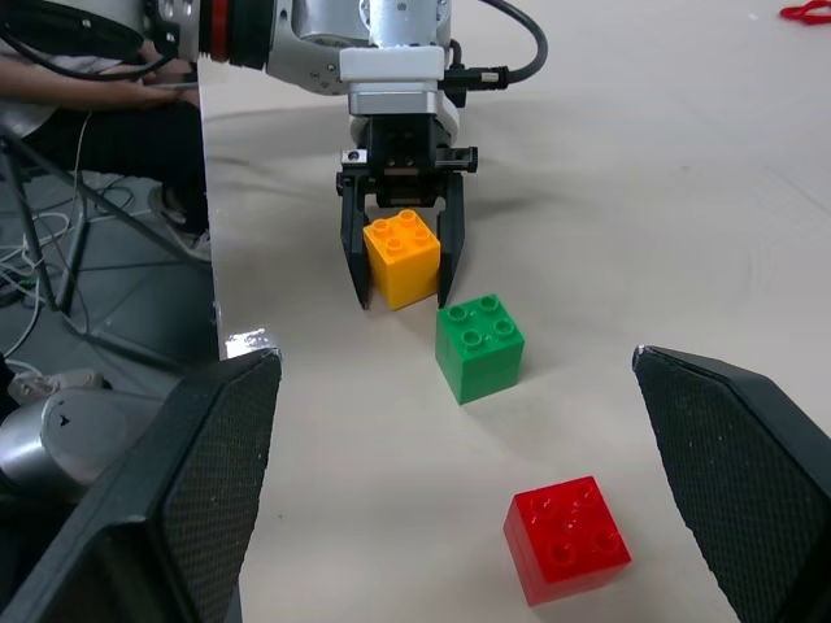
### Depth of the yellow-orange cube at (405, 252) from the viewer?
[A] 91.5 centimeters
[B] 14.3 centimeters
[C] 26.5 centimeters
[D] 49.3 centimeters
C

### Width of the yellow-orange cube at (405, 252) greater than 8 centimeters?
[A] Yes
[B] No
B

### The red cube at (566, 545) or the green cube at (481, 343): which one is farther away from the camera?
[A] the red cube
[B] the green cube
B

